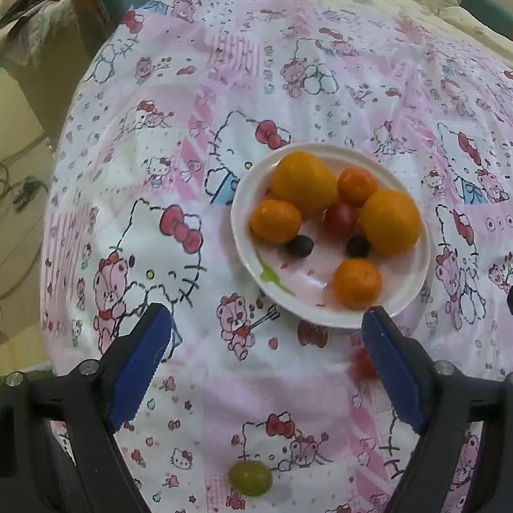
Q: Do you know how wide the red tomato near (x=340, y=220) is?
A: 1.2 inches.
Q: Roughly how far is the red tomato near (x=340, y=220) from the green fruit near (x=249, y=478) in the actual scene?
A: 9.2 inches.
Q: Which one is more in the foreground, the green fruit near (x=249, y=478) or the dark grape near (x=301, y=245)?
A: The green fruit.
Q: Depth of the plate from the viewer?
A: 9.8 inches.
